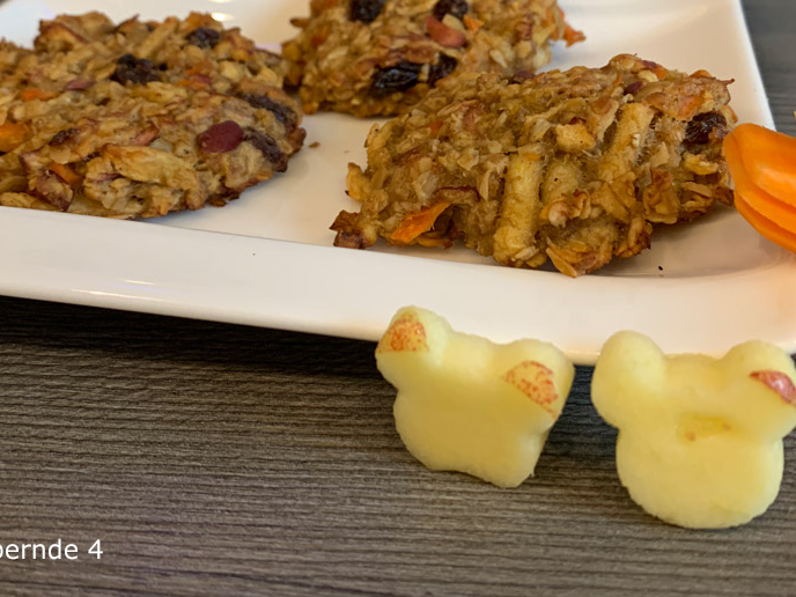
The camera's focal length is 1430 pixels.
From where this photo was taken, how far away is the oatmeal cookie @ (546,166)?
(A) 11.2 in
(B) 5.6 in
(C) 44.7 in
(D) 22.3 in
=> (A)
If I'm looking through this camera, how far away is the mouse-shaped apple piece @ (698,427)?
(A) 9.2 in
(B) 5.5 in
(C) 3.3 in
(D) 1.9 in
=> (A)
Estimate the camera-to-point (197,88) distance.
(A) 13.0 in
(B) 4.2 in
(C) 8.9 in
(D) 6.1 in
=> (A)
